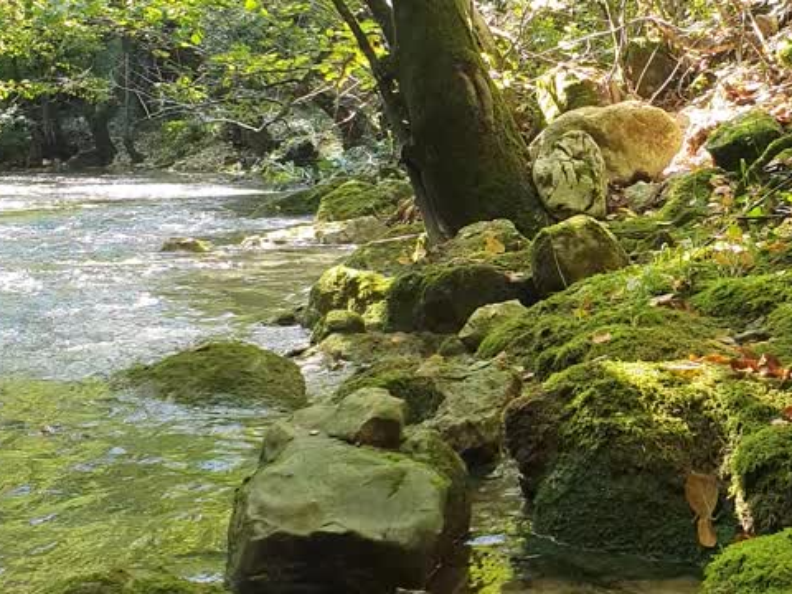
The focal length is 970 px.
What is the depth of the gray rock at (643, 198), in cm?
835.9
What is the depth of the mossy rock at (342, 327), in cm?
673.4
